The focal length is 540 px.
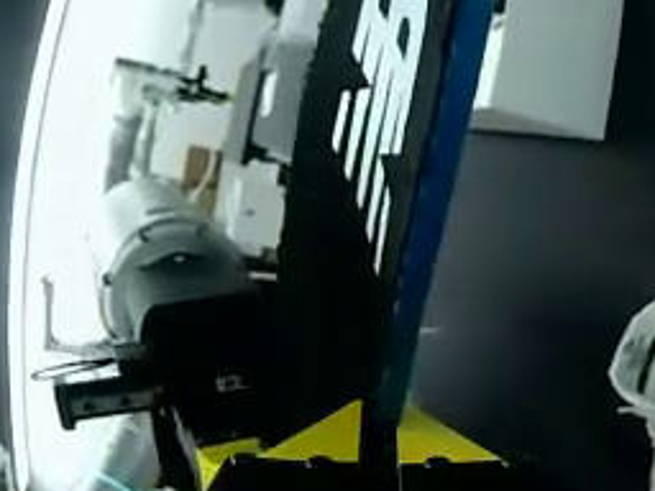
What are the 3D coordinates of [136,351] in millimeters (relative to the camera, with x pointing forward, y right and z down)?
(203, -76, 42)

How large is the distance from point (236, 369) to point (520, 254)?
445 mm

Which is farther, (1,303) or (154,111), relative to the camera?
(1,303)

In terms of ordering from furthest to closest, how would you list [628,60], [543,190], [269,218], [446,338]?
[269,218] → [446,338] → [543,190] → [628,60]

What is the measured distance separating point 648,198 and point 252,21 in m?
4.096

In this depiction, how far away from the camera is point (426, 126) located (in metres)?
0.087

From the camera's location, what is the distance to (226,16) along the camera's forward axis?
3981 millimetres

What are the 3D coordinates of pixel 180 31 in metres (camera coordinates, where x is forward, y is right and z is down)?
(4.275, -1.292, -1.797)

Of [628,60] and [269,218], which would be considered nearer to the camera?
[628,60]

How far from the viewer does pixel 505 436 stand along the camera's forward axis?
1.836 feet

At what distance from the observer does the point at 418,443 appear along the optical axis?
0.097 meters

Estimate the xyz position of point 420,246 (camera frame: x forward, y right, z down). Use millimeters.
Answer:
(91, 16, 0)

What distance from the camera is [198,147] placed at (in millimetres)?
4407

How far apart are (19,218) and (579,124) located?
492.0cm

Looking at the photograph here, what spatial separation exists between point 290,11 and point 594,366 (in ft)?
5.352

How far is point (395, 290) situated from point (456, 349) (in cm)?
62.6

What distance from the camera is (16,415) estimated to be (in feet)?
15.385

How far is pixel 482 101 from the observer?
1.429ft

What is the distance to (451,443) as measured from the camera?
9.5cm

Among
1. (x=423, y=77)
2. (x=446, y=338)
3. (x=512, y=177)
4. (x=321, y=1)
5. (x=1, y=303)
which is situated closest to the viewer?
(x=423, y=77)

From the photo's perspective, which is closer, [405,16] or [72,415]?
[405,16]

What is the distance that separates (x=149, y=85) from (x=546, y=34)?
1428mm

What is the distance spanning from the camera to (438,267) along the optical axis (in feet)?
2.492
